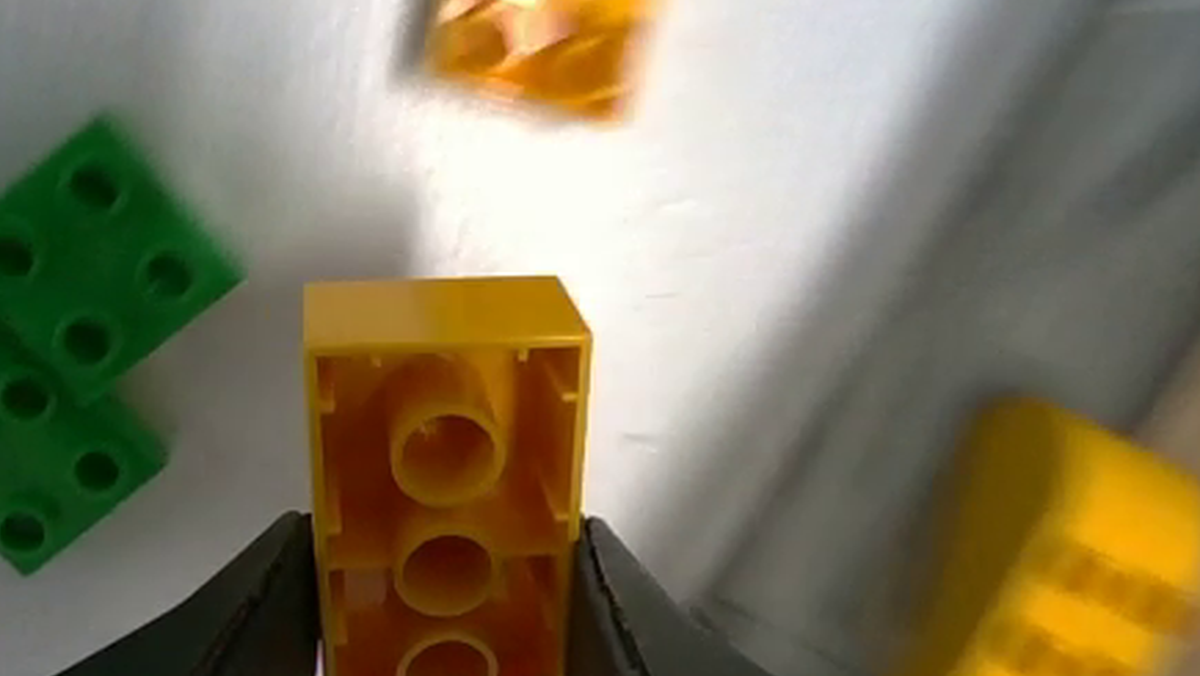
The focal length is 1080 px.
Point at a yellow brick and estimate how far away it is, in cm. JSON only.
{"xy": [1057, 572], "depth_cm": 18.1}
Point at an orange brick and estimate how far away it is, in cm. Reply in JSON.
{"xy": [445, 437], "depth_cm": 12.8}
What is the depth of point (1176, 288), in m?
0.217
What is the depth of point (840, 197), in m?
0.200
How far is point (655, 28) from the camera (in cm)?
18.4
